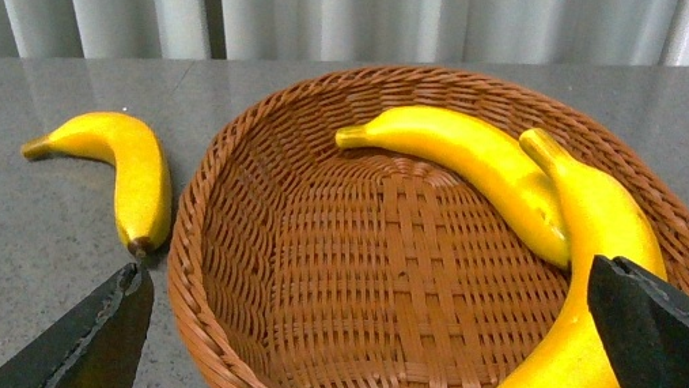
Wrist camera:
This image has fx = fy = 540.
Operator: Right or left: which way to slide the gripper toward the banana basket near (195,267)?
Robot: left
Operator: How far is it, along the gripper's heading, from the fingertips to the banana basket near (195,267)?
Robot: 105 mm
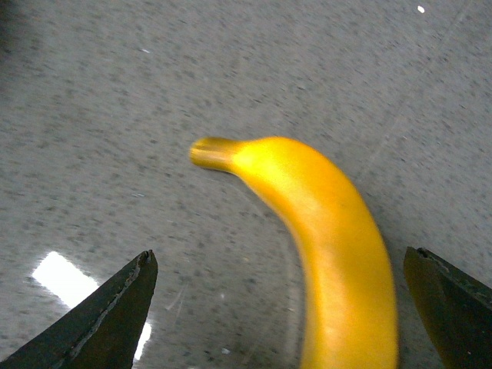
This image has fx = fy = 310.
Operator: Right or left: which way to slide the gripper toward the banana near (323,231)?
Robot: right
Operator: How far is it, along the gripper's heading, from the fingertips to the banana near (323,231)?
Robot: 28 mm
